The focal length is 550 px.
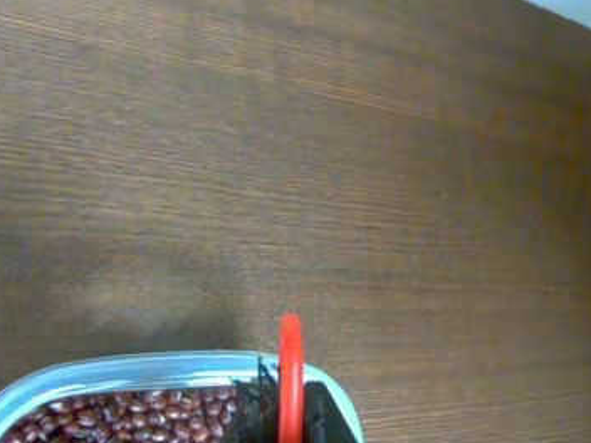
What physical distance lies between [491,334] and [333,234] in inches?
5.99

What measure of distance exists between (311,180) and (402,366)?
0.439 feet

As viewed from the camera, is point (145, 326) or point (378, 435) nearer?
point (145, 326)

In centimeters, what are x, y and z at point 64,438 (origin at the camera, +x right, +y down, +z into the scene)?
(-8.5, 8.0, 20.2)

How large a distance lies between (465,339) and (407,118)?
165 mm

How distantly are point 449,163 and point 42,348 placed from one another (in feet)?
0.99

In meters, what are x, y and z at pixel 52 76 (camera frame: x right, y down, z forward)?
(-0.124, -0.074, 0.276)

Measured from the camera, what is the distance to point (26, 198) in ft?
0.85

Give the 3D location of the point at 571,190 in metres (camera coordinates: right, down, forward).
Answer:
(0.251, -0.028, 0.491)

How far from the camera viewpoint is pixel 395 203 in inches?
14.88

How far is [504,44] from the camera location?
48.2 cm

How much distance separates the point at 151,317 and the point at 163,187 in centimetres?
7.0

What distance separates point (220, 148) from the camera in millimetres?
317

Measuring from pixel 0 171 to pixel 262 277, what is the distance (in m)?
0.15

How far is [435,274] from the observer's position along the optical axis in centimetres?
38.5

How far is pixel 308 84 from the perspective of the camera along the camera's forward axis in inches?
14.16

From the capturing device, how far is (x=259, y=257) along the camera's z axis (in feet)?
1.04

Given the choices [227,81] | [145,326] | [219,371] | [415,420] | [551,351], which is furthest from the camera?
[551,351]

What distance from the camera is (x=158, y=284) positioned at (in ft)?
0.93

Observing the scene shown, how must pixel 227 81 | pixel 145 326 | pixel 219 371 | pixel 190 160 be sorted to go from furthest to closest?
pixel 227 81
pixel 190 160
pixel 145 326
pixel 219 371

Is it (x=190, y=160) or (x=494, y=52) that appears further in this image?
(x=494, y=52)

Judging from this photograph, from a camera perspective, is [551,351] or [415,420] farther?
[551,351]

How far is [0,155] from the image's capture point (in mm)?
257
